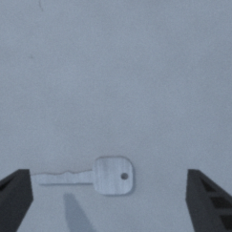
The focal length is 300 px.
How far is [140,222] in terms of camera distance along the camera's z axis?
0.520 feet

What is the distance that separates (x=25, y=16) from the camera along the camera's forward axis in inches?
5.35

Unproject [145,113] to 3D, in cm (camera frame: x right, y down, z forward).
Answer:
(1.5, -0.1, 14.3)

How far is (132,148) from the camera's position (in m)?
0.148

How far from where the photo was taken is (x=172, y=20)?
13.2cm

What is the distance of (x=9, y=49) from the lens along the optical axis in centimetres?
14.0

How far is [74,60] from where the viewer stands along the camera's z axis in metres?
0.139

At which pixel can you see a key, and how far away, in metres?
(99,175), 0.149 metres

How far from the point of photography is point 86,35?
13.6 cm

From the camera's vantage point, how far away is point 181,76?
0.138 meters
